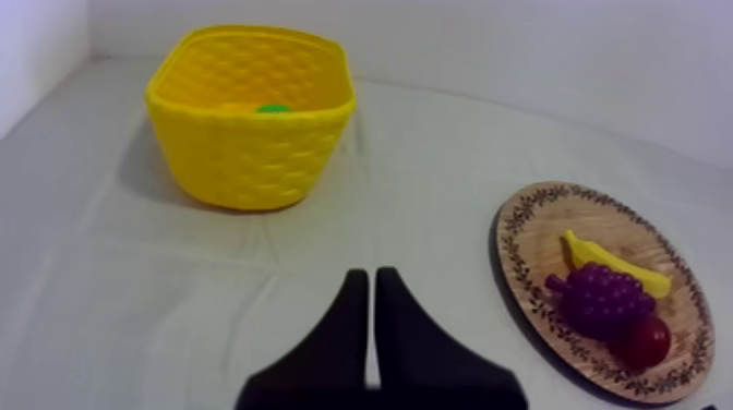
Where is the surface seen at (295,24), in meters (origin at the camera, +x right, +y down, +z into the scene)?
(-0.111, -0.289, 0.613)

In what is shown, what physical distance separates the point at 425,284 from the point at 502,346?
0.092 m

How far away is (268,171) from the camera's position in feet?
1.210

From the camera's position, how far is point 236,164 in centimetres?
35.2

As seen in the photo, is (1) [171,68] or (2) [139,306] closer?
(2) [139,306]

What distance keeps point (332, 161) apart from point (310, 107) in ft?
0.248

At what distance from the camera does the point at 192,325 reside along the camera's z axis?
302mm

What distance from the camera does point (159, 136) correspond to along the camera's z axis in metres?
0.348

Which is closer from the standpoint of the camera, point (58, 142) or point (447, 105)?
point (58, 142)

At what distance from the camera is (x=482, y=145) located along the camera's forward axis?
607mm

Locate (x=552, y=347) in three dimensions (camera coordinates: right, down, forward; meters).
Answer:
(0.168, 0.125, 0.340)

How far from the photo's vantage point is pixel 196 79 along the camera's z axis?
458 mm

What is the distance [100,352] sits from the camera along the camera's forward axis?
260 millimetres

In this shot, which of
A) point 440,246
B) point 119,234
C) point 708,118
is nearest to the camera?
point 119,234

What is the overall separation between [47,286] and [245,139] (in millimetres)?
225

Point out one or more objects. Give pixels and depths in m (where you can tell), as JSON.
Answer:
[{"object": "board", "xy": [533, 213], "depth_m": 0.486}, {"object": "green pear", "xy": [274, 108]}]

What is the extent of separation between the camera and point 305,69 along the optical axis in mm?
495

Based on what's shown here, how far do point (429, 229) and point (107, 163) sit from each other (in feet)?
1.239
